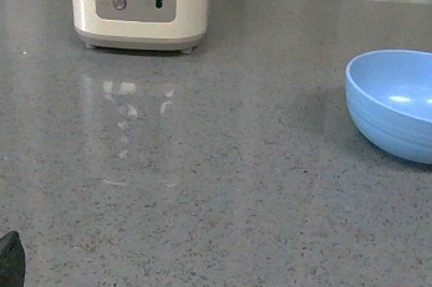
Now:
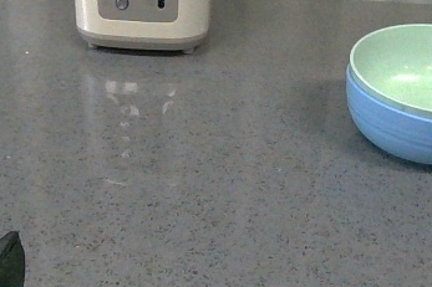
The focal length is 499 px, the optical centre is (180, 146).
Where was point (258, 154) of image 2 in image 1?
[256, 155]
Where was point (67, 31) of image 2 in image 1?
[65, 31]
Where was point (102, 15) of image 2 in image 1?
[100, 15]
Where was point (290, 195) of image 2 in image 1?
[288, 196]
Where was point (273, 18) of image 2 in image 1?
[271, 18]
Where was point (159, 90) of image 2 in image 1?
[157, 90]
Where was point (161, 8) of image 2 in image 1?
[159, 8]
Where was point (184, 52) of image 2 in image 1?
[182, 52]
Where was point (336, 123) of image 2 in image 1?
[335, 123]
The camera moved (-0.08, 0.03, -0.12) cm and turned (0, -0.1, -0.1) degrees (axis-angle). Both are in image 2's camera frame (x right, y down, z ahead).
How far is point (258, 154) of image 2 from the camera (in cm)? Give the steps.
Match in image 1: (256, 155)
Lens distortion: small
With the camera's turn undone = (256, 155) rotated by (0, 0.1, 0.1) degrees = (257, 155)
Parallax in x = 257 − 258 = -1 px, too small to triangulate
Depth by eye ≈ 39.9 cm
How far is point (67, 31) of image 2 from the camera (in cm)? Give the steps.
Match in image 1: (65, 31)
Lens distortion: small
With the camera's turn undone = (65, 31) rotated by (0, 0.1, 0.1) degrees = (66, 31)
Parallax in x = 66 − 67 = -1 px, too small to triangulate
Depth by eye ≈ 62.1 cm
